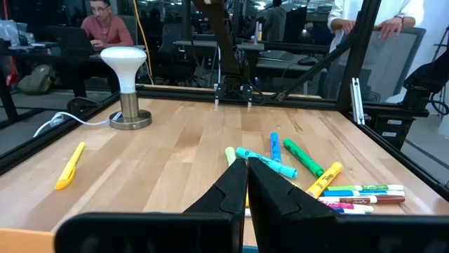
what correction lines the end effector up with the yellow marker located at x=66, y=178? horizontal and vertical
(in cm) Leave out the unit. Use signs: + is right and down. (-25.9, +13.5)
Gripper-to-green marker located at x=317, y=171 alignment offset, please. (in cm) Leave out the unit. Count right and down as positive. (+15.3, +15.6)
